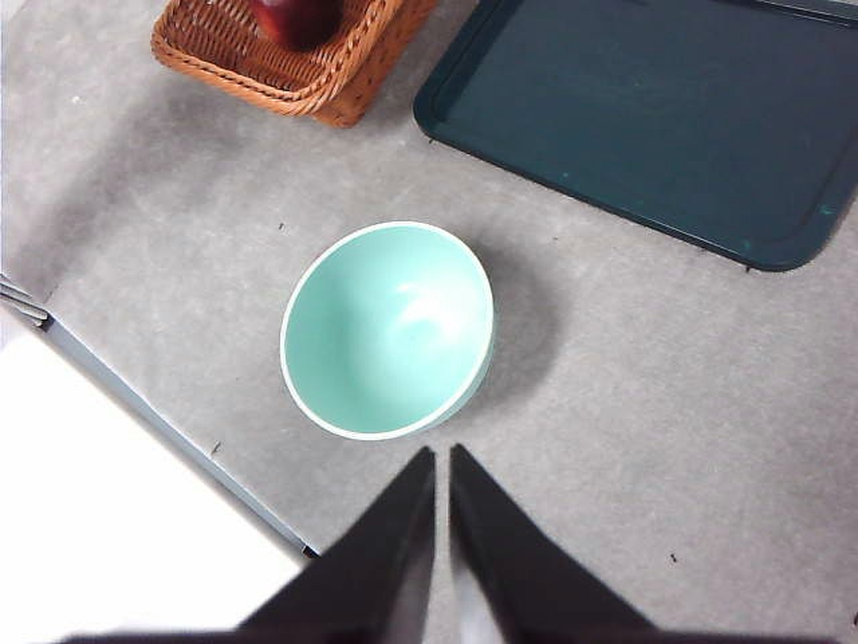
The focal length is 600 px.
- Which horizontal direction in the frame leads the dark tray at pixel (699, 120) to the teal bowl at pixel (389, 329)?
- left
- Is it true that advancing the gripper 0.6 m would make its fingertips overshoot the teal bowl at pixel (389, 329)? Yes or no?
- yes
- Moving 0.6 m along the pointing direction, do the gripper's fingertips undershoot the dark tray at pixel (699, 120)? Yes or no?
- no
